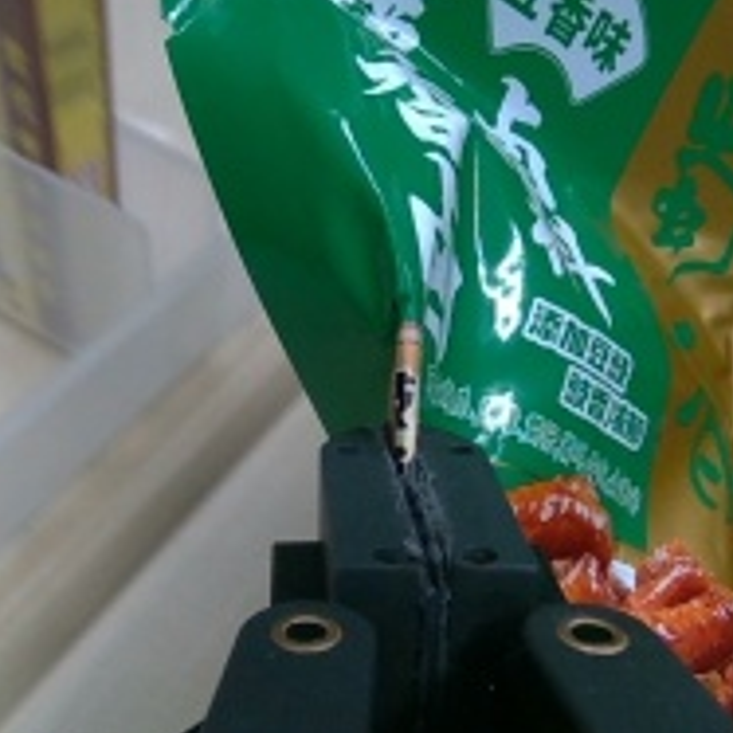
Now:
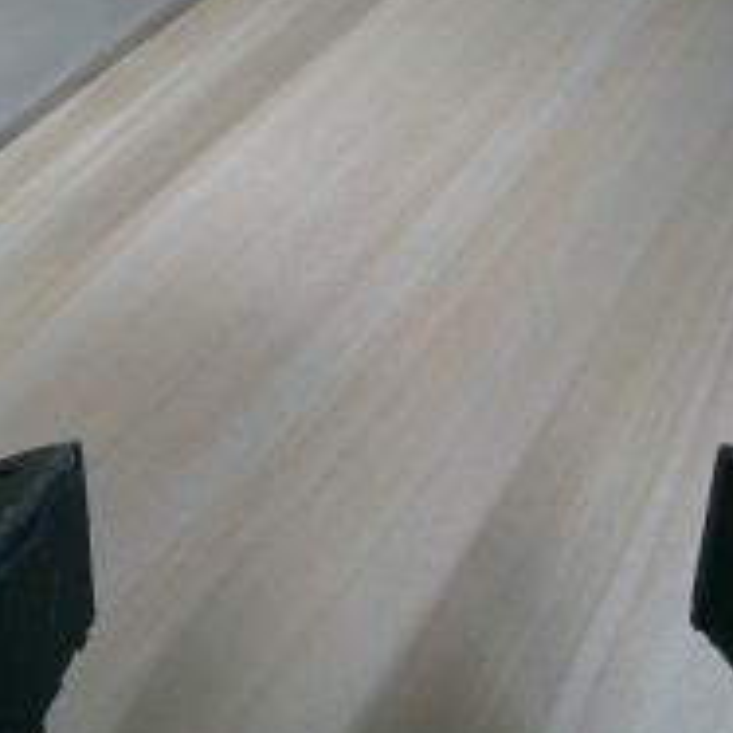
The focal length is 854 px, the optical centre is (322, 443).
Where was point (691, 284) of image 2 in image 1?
hidden
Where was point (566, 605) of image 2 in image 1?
out of view
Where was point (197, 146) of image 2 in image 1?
[115, 585]
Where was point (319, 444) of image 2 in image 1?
out of view
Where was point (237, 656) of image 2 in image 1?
out of view
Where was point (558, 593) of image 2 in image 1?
out of view
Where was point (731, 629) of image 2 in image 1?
on the gripper
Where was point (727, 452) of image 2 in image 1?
on the gripper
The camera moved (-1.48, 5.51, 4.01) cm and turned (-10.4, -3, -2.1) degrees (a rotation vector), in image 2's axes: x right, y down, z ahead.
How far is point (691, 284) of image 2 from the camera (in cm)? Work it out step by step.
Same point in image 1: hidden, so can't triangulate
Depth ≈ 17.3 cm
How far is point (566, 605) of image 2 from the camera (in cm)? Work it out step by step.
Same point in image 1: out of view, so can't triangulate
Depth ≈ 13.8 cm
